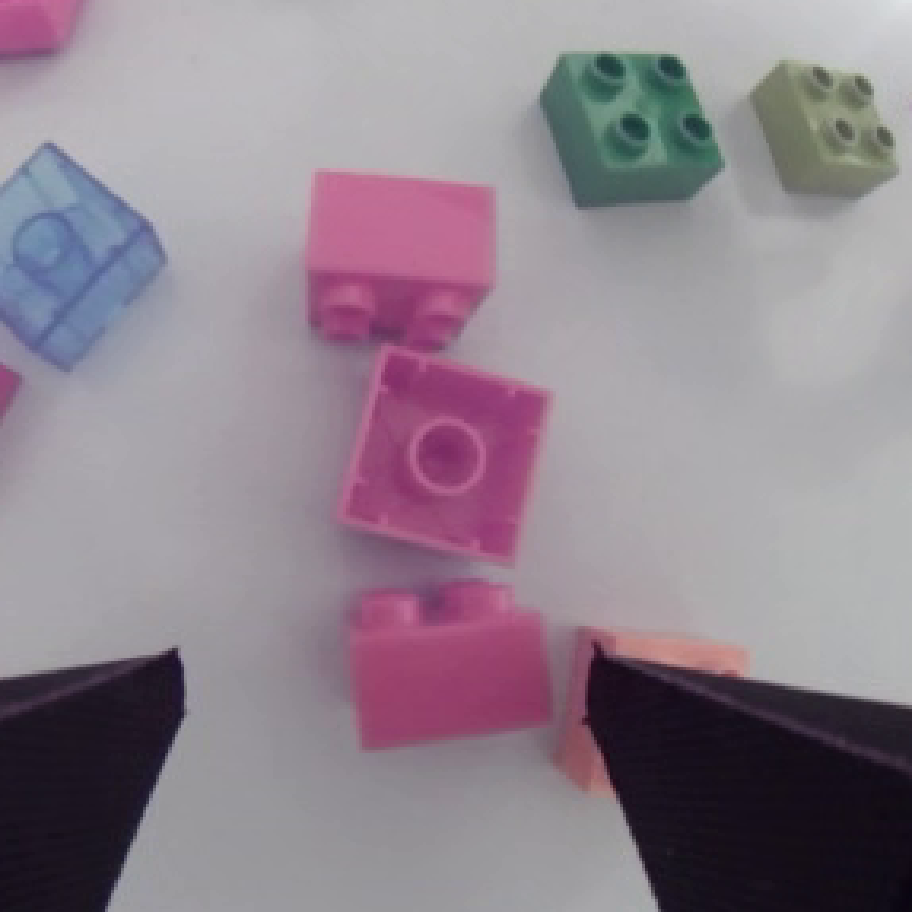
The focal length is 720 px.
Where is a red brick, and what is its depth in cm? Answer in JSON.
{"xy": [446, 665], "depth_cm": 10.8}
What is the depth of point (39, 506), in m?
0.136
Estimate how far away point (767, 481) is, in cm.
15.1
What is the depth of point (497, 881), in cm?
13.9
